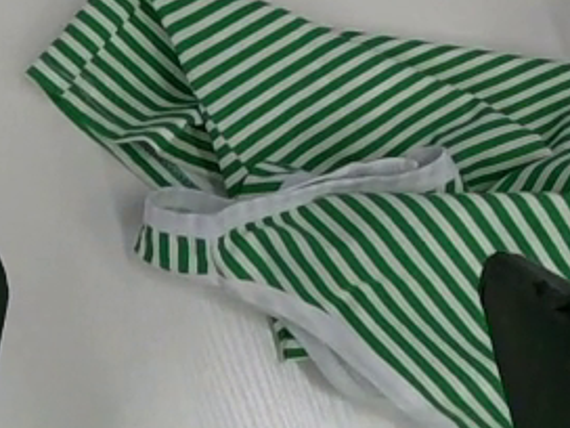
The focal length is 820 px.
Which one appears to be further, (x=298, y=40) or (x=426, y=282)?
(x=298, y=40)

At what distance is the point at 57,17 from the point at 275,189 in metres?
0.155

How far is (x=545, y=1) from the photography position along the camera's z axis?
509mm

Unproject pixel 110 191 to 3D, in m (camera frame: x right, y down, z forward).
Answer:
(-0.091, -0.012, 0.421)

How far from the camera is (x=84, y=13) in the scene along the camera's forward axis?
409 millimetres

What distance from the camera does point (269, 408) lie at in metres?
0.417

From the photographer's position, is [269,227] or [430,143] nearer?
[269,227]

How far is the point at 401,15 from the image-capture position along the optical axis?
48.3cm

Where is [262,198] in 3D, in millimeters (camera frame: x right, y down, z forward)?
(-11, -8, 387)

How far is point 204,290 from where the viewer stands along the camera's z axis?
422 millimetres

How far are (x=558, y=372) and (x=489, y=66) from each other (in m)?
0.386

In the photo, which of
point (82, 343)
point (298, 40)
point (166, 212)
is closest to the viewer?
point (166, 212)

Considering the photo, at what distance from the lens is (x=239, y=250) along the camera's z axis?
38.6 centimetres

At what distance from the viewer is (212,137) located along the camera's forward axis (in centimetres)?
41.0

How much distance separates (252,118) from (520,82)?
0.171 meters

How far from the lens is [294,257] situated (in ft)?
1.267

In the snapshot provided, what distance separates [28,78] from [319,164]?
0.160 m

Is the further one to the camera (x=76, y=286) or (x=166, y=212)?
(x=76, y=286)

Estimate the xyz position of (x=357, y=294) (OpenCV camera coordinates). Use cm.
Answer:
(3.4, 3.8, 39.0)

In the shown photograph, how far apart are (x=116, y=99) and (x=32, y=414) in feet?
0.526

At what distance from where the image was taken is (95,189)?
419 mm

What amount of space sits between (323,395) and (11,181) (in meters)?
0.193

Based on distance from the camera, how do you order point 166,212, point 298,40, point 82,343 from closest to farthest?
point 166,212 → point 82,343 → point 298,40
